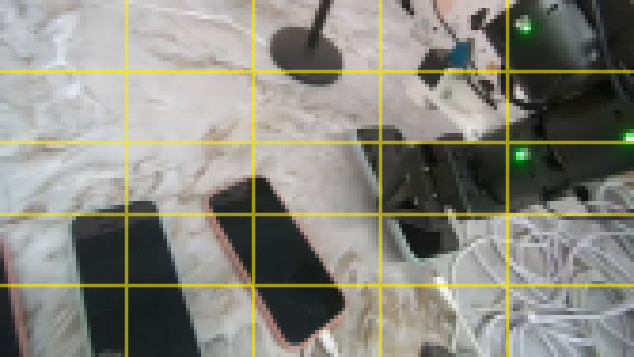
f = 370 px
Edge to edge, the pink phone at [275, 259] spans 7.0 centimeters.
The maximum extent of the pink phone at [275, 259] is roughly 14.7 centimeters.
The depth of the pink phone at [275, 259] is 32.7 centimeters.
